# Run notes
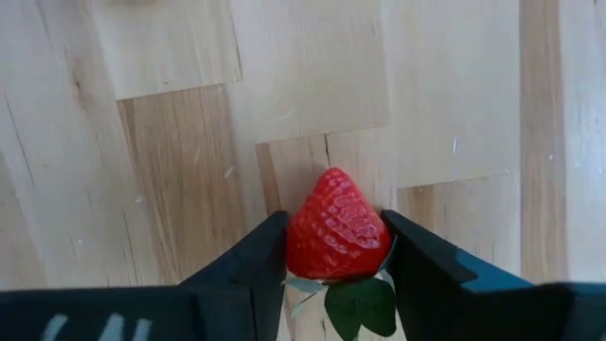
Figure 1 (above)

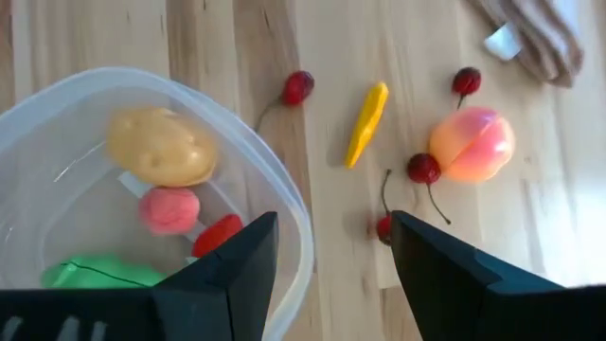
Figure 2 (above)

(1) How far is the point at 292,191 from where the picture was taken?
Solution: I'd estimate 20.8 centimetres.
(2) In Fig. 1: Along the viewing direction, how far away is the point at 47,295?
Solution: Close to 3.5 centimetres.
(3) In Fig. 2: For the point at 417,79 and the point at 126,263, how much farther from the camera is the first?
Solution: 5.5 centimetres farther.
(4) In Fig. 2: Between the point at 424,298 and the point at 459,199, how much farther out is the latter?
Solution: Depth difference is 15.3 centimetres.
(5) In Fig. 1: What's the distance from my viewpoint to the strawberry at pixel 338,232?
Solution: That's 8.7 centimetres.
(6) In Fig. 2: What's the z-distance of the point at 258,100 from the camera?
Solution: Estimated at 20.8 centimetres.
